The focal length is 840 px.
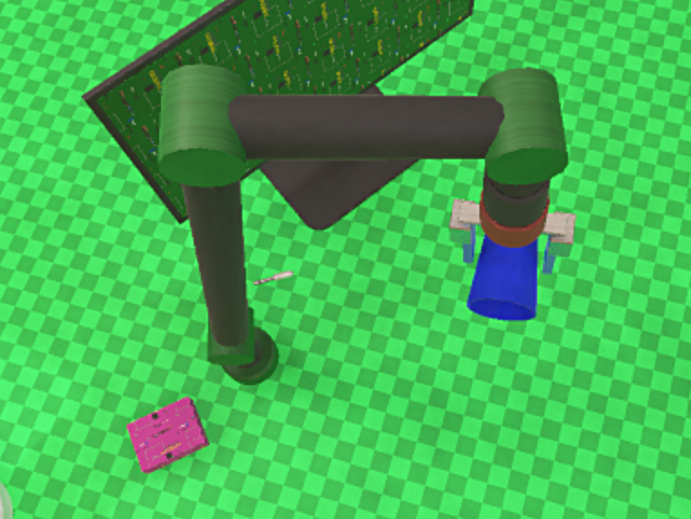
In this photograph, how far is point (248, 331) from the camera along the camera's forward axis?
103.5cm

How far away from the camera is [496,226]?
0.695 m

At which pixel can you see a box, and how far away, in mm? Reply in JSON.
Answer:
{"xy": [167, 434], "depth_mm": 1114}

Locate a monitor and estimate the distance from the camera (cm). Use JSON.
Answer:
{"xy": [322, 31], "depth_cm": 98.2}

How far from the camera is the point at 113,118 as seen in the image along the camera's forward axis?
86.9cm

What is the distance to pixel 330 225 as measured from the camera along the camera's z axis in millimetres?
1210

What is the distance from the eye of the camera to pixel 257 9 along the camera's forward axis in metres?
0.880

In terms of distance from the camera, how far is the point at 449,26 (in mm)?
1161

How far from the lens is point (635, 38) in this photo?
127.0 cm

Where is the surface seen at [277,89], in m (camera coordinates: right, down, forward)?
(-0.081, -0.204, 1.015)

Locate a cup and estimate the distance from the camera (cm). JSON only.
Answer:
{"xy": [505, 283], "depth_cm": 79.3}

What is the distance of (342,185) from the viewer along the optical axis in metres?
1.228
